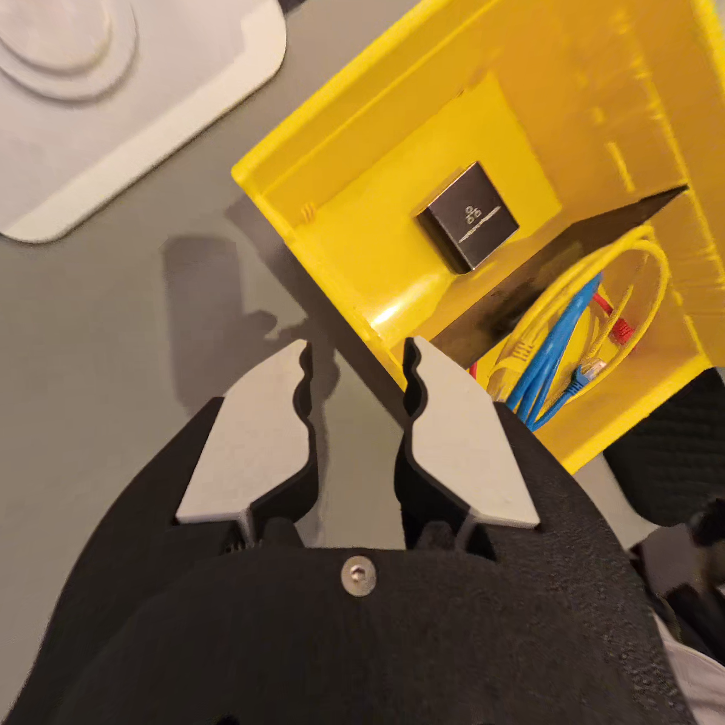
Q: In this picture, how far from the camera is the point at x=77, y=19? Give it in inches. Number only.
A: 6.7
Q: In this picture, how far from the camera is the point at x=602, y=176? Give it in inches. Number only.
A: 8.2
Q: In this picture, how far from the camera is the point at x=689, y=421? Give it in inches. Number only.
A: 11.6
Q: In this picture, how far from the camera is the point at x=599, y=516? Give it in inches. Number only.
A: 2.5
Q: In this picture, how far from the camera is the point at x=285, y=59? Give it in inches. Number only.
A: 7.9
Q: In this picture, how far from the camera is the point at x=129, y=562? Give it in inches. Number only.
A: 2.1
